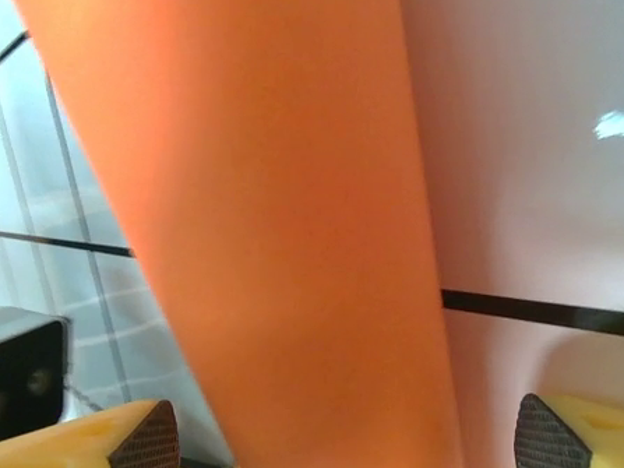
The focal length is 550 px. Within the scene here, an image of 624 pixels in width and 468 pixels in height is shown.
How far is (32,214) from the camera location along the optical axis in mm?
325

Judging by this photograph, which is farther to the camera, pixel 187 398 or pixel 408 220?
pixel 187 398

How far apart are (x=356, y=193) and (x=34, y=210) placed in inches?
11.67

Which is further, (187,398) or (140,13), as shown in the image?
(187,398)

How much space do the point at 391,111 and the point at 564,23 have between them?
0.028 meters

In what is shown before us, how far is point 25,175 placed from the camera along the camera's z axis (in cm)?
31.5

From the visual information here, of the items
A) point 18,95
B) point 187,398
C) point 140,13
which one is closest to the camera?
point 140,13

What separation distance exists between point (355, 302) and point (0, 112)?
1.037 feet

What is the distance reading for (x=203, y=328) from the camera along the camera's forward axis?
82 millimetres

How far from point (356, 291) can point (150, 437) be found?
38mm

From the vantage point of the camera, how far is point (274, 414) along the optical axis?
0.086 metres

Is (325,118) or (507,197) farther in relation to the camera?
(507,197)

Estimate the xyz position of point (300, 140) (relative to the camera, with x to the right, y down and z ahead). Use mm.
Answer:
(-1, -12, 69)

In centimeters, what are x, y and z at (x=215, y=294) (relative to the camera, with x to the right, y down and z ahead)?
(-1.3, 0.8, 7.8)

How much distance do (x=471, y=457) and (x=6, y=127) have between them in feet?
1.033

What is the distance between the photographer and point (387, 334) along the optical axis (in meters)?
0.083

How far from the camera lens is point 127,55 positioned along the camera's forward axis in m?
0.065

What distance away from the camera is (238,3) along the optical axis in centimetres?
6.2

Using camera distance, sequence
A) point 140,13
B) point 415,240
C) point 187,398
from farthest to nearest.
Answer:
point 187,398, point 415,240, point 140,13

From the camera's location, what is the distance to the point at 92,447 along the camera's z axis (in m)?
0.075

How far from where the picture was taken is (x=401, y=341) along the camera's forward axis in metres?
0.085

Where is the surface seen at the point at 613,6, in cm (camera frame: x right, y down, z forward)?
(4.1, -3.1, 7.1)

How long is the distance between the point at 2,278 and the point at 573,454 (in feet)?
1.539
